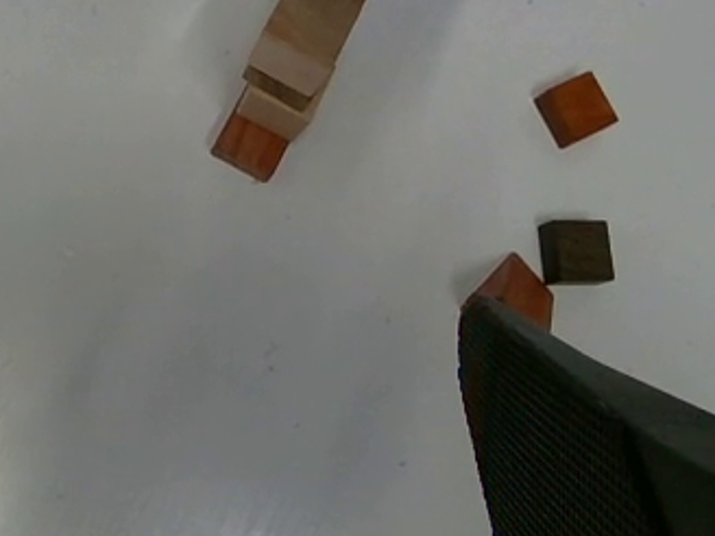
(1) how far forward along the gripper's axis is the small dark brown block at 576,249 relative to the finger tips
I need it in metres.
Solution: 0.163 m
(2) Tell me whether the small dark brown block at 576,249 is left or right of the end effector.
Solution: right
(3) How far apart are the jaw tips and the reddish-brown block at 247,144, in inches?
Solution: 9.5 in
